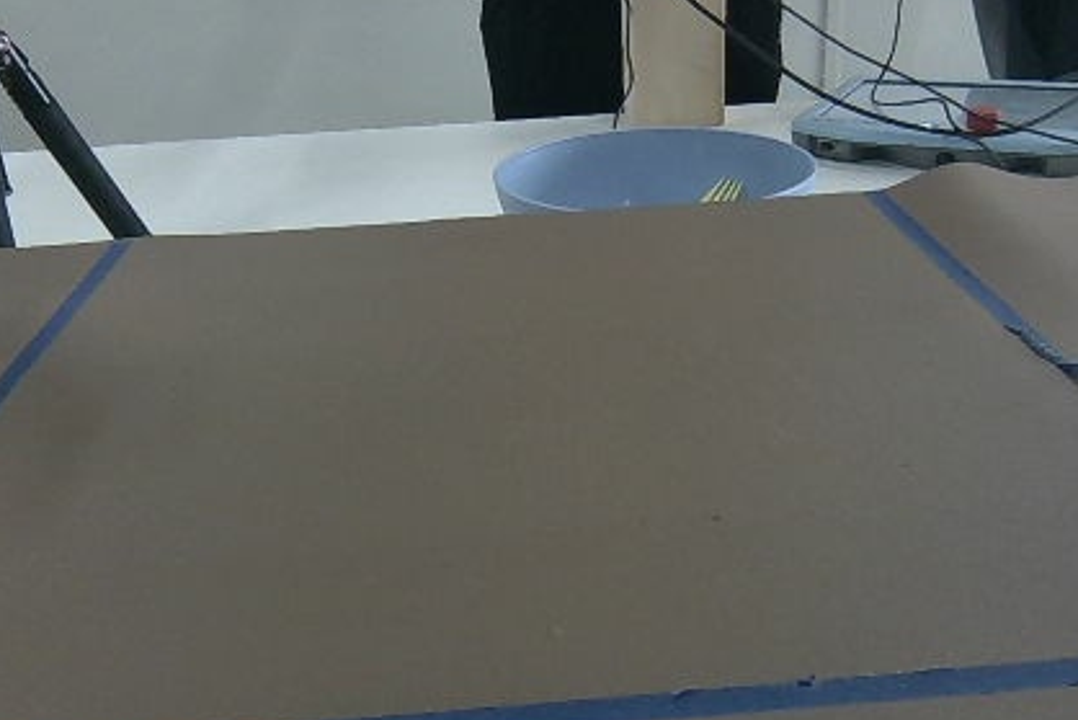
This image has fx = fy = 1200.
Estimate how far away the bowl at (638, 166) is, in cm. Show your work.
Real size ≈ 19.5 cm
Edges: (496, 177), (810, 155)
Apparent size = sqrt((810 - 496)^2 + (177 - 155)^2) = 315 px
Distance = focal length * real size / apparent size = 1200 * 19.5 / 315 = 74.3 cm
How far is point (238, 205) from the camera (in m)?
1.044
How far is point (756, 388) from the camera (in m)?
0.439
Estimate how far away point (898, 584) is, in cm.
32.6
